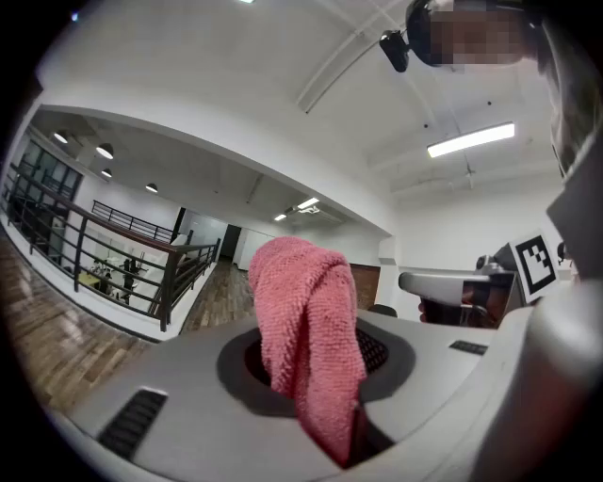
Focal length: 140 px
From the lens, the point at (x=368, y=144) is about two hundred sixteen centimetres away.
From the lens, the point at (x=367, y=262) is about three hundred fifty-two centimetres away.
From the lens, the point at (x=371, y=281) is about three hundred thirty-one centimetres away.
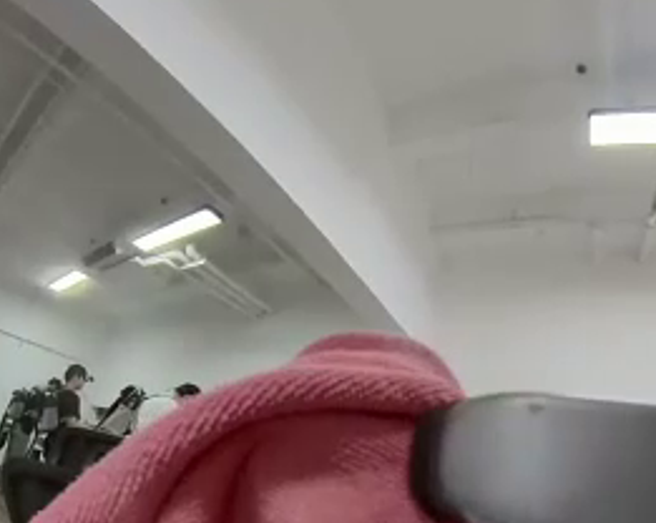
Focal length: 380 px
From the lens, the point at (x=59, y=207) is about four hundred four centimetres away.
From the lens, the point at (x=340, y=137) is about two hundred five centimetres away.
From the lens, the point at (x=476, y=84) is about two hundred twenty-six centimetres away.
